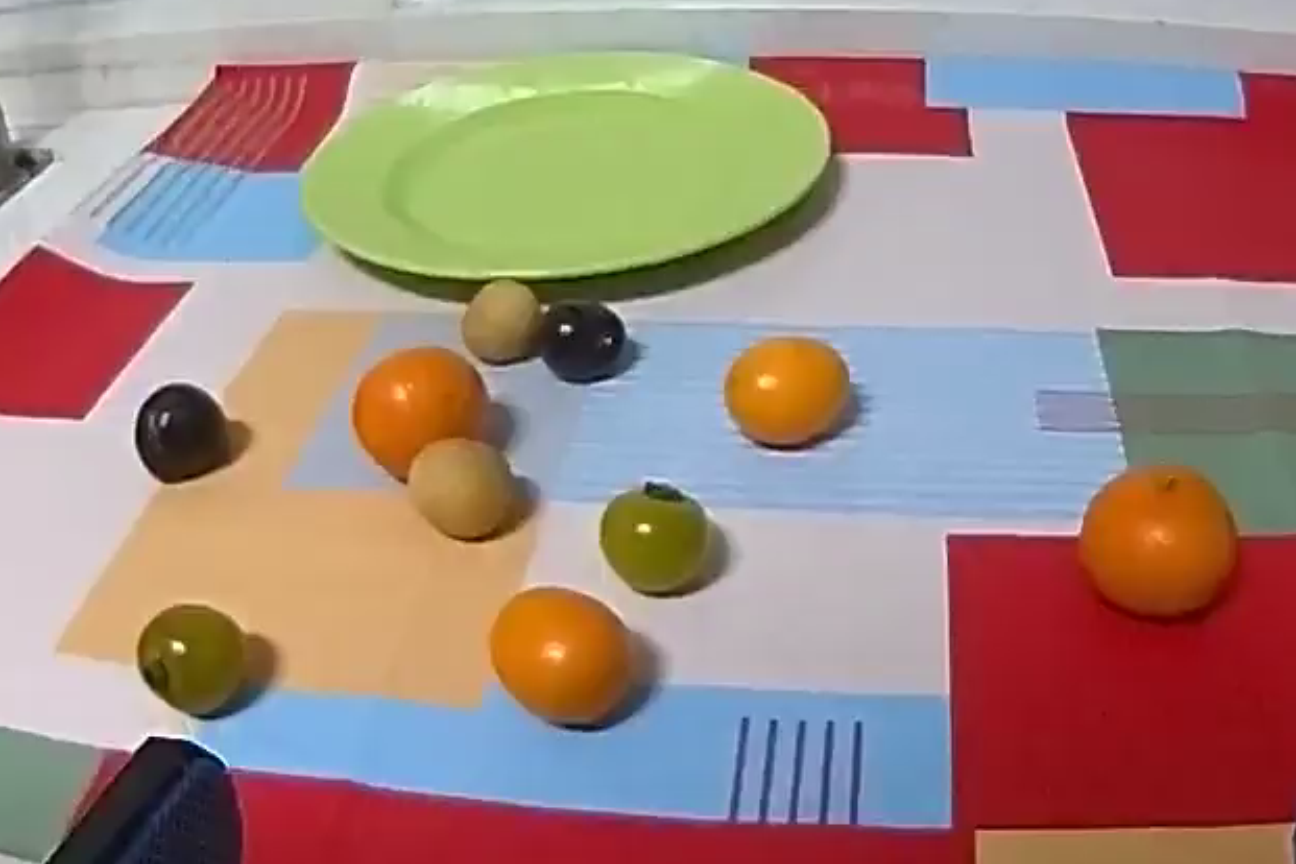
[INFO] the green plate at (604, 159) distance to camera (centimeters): 54.0
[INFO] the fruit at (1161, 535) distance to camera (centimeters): 30.1
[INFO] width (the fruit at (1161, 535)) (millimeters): 40
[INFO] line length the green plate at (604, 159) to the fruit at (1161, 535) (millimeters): 318
